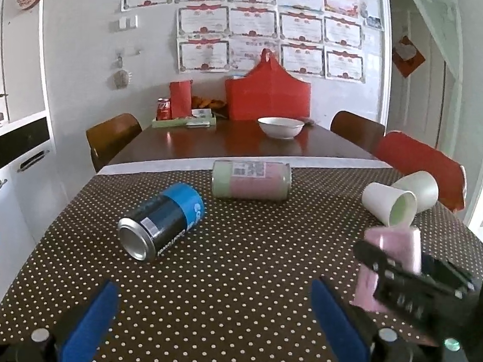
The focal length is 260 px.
Q: In a right-to-left scan of the image, is the cup met before or after the midpoint?
A: Before
Q: Is a small leftward camera yaw a good way to centre the cup?
A: No
